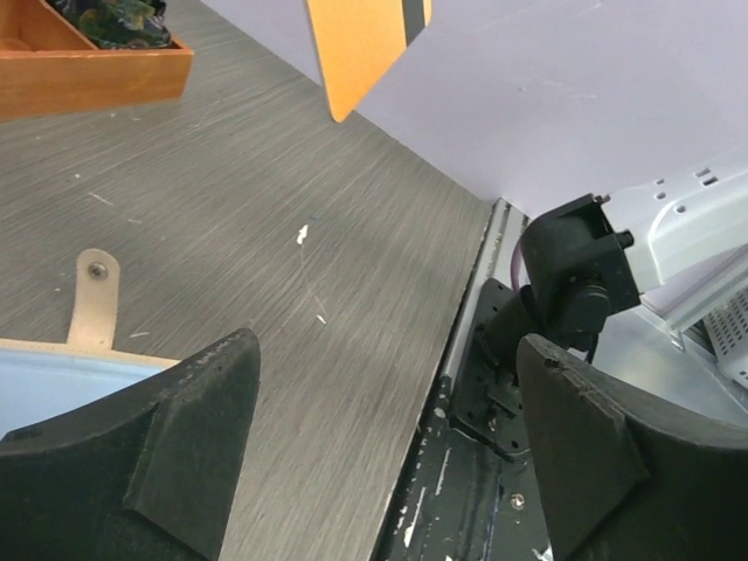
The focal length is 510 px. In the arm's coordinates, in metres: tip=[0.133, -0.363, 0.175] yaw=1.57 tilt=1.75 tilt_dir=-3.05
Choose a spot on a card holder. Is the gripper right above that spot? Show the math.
Card holder: at (19, 392)
Going straight down, the gripper lands at: (230, 555)
Offset right in the picture ≈ -0.113 m
Offset up in the picture ≈ 0.042 m
Picture right, in the arm's axes = (cos(yaw), sin(yaw)) = (cos(1.57), sin(1.57)) = (0.001, 1.000)
Picture up, in the arm's axes = (-sin(yaw), cos(yaw)) = (-1.000, 0.001)
Move = offset right * picture right + offset up * picture up = -0.113 * (0.001, 1.000) + 0.042 * (-1.000, 0.001) = (-0.042, -0.113) m
Goal = tip + move = (0.133, -0.363) + (-0.042, -0.113) = (0.091, -0.476) m
Length of the move = sqrt((-0.042)^2 + (-0.113)^2) = 0.121 m
Lined up (within 0.02 m)? 0.121 >= 0.02, so no
